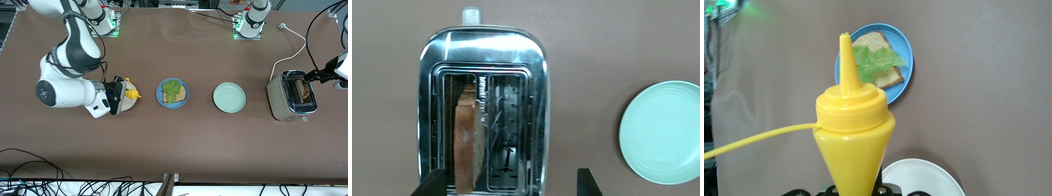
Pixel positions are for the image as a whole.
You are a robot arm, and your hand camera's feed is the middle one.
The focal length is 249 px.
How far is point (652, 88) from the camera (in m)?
0.459
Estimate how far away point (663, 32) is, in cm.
46.4
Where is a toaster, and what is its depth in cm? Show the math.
Location: (532, 53)
Endpoints: (417, 120), (549, 120)
Span in pixels = 549 - 417 = 132 px
Real span ~ 15.3 cm
Distance = focal length * real span / span in pixels = 249 * 15.3 / 132 = 28.9 cm
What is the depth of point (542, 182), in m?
0.303
